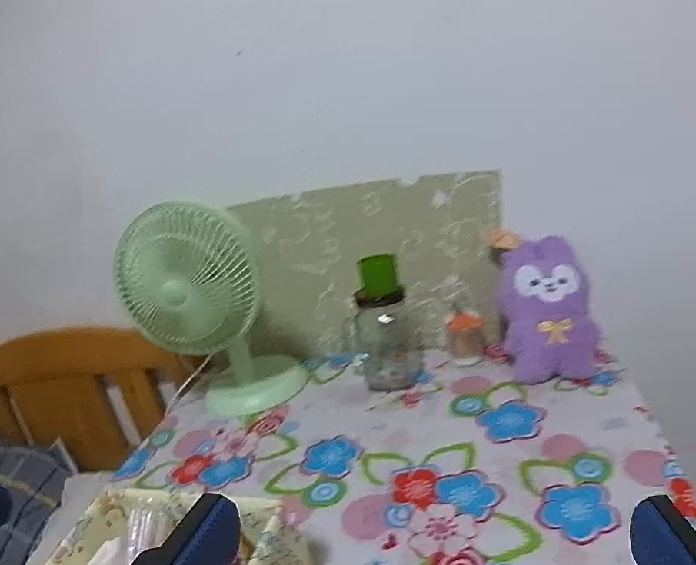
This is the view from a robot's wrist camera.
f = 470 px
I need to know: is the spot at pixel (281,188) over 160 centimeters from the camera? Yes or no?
no
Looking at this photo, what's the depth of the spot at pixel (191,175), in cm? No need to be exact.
79 centimeters
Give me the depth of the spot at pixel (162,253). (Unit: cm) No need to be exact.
58 centimeters
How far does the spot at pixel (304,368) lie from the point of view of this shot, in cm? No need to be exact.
77 centimeters
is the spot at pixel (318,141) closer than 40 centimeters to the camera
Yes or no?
no
